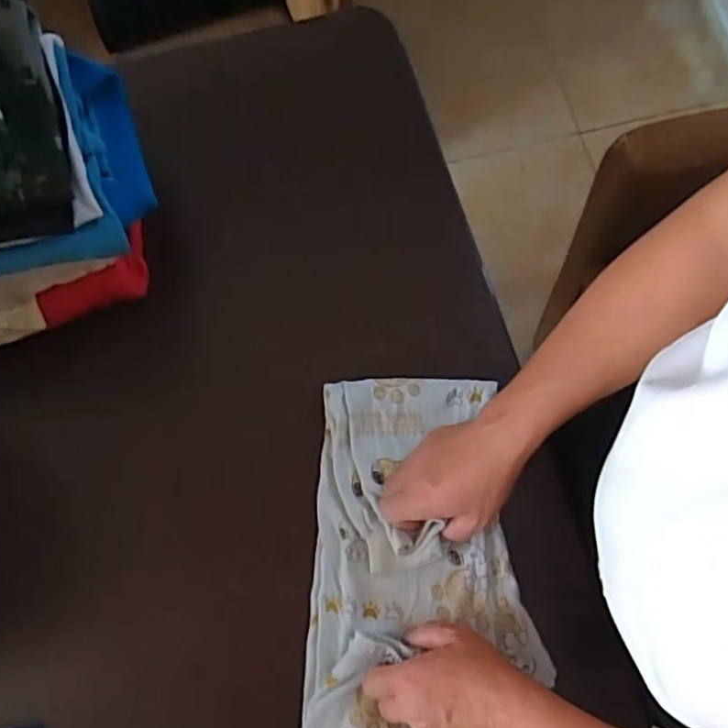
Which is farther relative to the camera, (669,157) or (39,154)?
(669,157)

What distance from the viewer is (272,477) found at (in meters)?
0.964

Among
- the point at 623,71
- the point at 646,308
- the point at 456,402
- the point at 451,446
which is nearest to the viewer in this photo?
the point at 646,308

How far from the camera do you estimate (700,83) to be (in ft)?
6.386

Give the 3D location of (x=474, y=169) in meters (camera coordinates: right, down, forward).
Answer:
(0.308, -0.506, 1.820)

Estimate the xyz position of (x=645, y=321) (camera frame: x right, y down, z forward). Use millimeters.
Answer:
(206, -29, 467)

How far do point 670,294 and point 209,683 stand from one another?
28.76 inches

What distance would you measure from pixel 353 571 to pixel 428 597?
7.7 centimetres

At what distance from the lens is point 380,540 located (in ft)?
2.024

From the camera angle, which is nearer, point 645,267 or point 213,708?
point 645,267

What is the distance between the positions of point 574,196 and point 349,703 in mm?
1488

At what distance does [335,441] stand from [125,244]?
10.53 inches

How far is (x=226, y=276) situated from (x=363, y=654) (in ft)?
1.767

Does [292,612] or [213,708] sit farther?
[292,612]

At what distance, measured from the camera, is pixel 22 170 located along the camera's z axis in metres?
0.584

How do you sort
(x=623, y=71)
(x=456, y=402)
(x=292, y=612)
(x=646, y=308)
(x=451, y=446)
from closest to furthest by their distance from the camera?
(x=646, y=308) < (x=451, y=446) < (x=456, y=402) < (x=292, y=612) < (x=623, y=71)

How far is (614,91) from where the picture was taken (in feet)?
7.006

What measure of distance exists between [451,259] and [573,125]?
45.52 inches

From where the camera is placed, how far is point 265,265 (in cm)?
90.6

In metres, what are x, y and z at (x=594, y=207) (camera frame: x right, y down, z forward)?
(0.385, -0.249, 1.090)

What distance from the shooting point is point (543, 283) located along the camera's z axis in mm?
1708

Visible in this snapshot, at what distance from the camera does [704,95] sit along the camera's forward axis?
1.932 meters

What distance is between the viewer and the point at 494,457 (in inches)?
21.03
